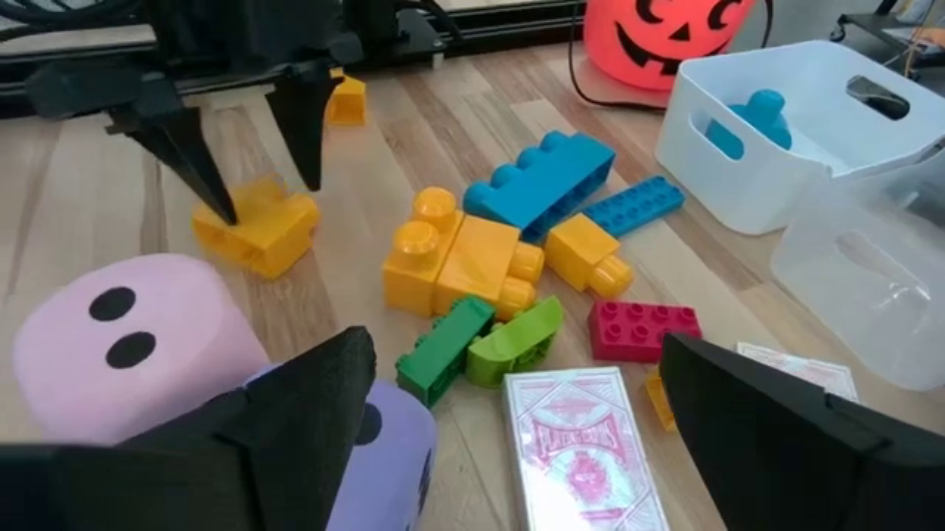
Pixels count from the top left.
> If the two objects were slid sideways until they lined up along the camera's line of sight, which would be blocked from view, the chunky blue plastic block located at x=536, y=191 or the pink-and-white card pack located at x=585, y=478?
the chunky blue plastic block
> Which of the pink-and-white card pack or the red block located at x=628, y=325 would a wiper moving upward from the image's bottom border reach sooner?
the pink-and-white card pack
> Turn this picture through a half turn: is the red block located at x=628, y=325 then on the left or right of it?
left
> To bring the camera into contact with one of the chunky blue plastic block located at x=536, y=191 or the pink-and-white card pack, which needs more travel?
the chunky blue plastic block
